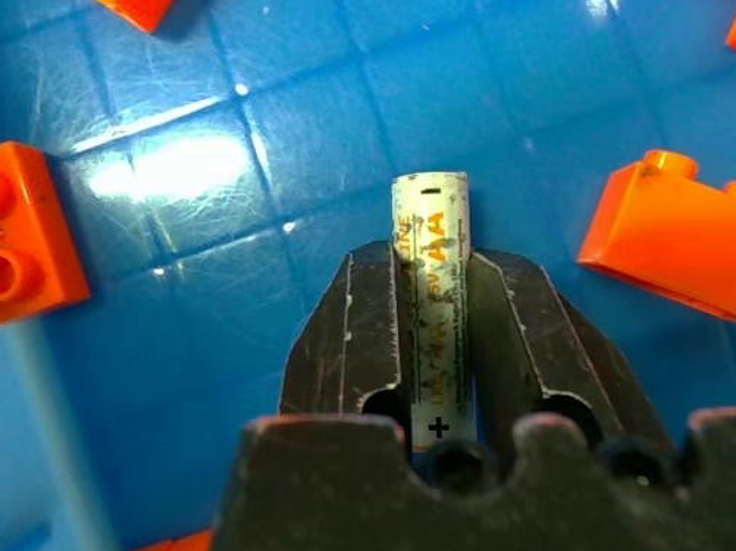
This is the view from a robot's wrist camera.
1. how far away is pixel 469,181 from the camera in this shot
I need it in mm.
115 millimetres
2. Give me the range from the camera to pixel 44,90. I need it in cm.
11.9 centimetres
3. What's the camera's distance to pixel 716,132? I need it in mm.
113 millimetres
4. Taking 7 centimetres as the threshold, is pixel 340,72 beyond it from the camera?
Yes
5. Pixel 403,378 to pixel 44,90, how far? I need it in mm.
100 millimetres
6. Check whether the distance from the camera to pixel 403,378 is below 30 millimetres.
No
